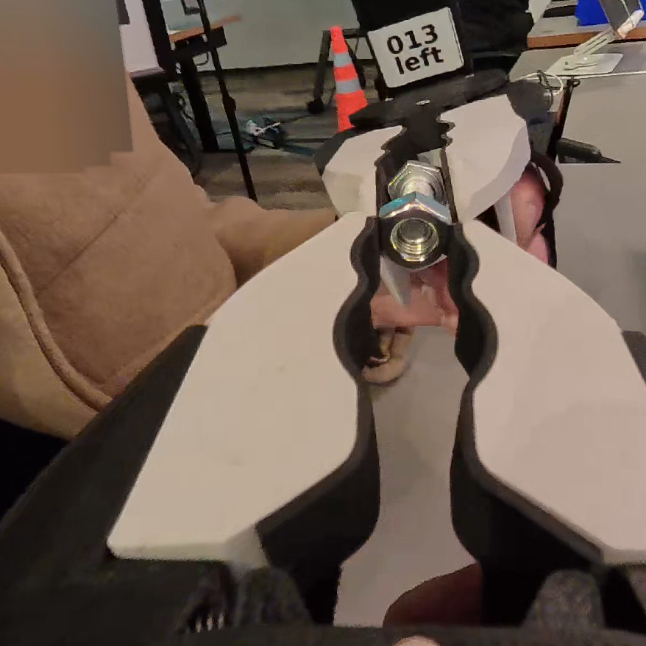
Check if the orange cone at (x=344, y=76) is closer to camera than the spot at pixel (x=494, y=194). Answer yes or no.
no
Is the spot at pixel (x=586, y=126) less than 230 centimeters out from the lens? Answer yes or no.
yes
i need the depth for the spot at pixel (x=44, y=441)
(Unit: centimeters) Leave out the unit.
31.3
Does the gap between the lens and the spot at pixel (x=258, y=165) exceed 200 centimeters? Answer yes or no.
yes
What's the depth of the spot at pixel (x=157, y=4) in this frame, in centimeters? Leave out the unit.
85.7
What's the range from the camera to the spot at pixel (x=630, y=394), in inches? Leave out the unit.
3.1
